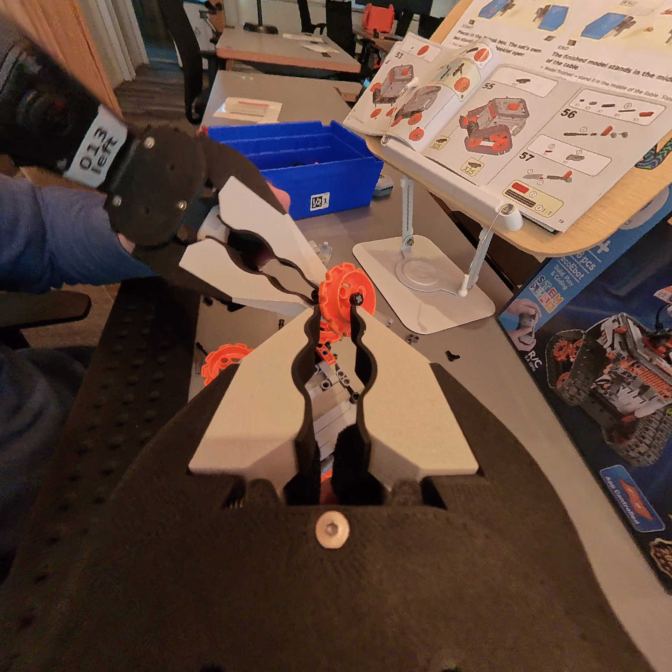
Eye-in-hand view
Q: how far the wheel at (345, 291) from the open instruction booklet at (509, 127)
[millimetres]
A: Close to 303 mm.
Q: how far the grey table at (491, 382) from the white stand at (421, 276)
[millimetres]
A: Close to 196 mm.
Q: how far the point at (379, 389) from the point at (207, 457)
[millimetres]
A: Close to 48 mm.
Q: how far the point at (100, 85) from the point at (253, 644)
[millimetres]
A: Close to 891 mm.
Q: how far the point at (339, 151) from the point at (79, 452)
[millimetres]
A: Close to 707 mm.
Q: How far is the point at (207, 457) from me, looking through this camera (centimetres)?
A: Close to 6.5 cm.
